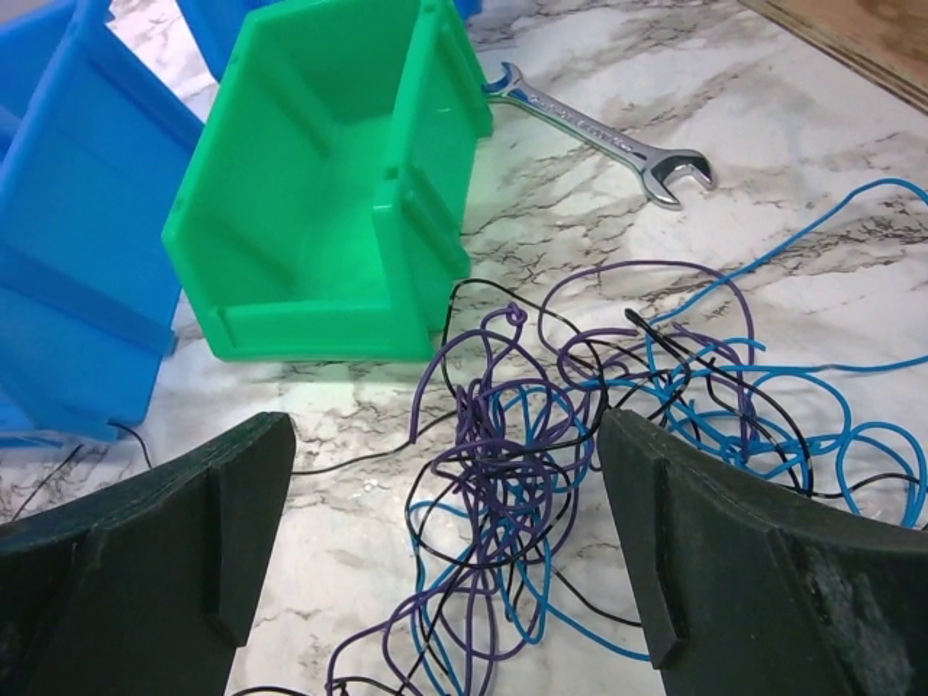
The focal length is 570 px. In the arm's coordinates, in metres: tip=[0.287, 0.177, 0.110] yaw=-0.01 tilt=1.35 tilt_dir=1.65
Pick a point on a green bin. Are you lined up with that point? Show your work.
Green bin: at (313, 225)
Where the gripper would land, going straight down: (527, 487)
Error right in the image ≈ -0.123 m
Error up in the image ≈ 0.165 m
Image right, in the arm's axes = (cos(yaw), sin(yaw)) = (cos(-0.01), sin(-0.01)) = (1.000, -0.010)
Image up, in the arm's axes = (-sin(yaw), cos(yaw)) = (0.010, 1.000)
Move = error right · image right + error up · image up = -0.123 · (1.000, -0.010) + 0.165 · (0.010, 1.000) = (-0.121, 0.166) m
Target = tip + move = (0.287, 0.177) + (-0.121, 0.166) = (0.166, 0.343) m
Length of the move = √((-0.121)² + 0.166²) = 0.205 m
Lined up (within 0.02 m)? 0.205 ≥ 0.02, so no
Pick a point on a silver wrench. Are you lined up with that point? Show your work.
Silver wrench: at (659, 167)
Where the gripper would land, going straight down: (527, 487)
Error right in the image ≈ 0.069 m
Error up in the image ≈ 0.143 m
Image right, in the arm's axes = (cos(yaw), sin(yaw)) = (cos(-0.01), sin(-0.01)) = (1.000, -0.010)
Image up, in the arm's axes = (-sin(yaw), cos(yaw)) = (0.010, 1.000)
Move = error right · image right + error up · image up = 0.069 · (1.000, -0.010) + 0.143 · (0.010, 1.000) = (0.070, 0.142) m
Target = tip + move = (0.287, 0.177) + (0.070, 0.142) = (0.357, 0.319) m
Length of the move = √(0.070² + 0.142²) = 0.158 m
Lined up (within 0.02 m)? 0.158 ≥ 0.02, so no
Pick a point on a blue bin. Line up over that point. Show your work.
Blue bin: at (97, 138)
Where the gripper would land, going straight down: (527, 487)
Error right in the image ≈ -0.210 m
Error up in the image ≈ 0.192 m
Image right, in the arm's axes = (cos(yaw), sin(yaw)) = (cos(-0.01), sin(-0.01)) = (1.000, -0.010)
Image up, in the arm's axes = (-sin(yaw), cos(yaw)) = (0.010, 1.000)
Move = error right · image right + error up · image up = -0.210 · (1.000, -0.010) + 0.192 · (0.010, 1.000) = (-0.208, 0.194) m
Target = tip + move = (0.287, 0.177) + (-0.208, 0.194) = (0.079, 0.371) m
Length of the move = √((-0.208)² + 0.194²) = 0.284 m
Lined up before moving (within 0.02 m)? 0.284 ≥ 0.02, so no
